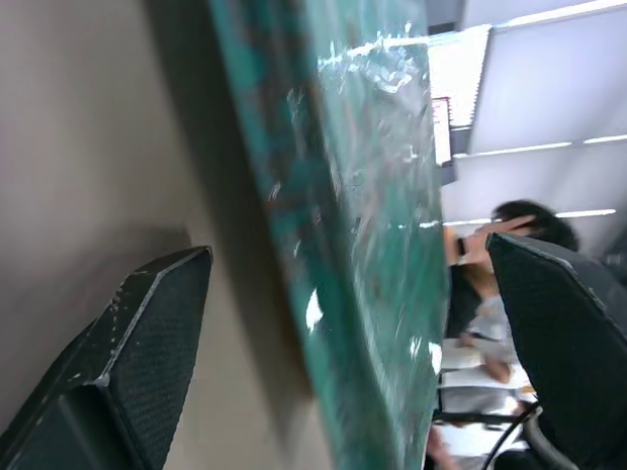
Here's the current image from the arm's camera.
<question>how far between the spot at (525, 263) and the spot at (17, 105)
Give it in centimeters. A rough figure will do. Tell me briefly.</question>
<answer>Around 10 cm, point to point.</answer>
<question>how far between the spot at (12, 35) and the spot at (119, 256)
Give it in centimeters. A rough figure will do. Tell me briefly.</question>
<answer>Around 5 cm, point to point.</answer>
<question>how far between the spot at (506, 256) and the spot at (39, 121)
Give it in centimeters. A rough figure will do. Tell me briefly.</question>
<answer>Around 10 cm, point to point.</answer>
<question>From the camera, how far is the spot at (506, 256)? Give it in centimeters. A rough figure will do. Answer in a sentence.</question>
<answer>It's 9 cm away.</answer>
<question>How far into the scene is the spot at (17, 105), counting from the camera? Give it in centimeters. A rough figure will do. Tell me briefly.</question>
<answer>About 7 cm from the camera.</answer>
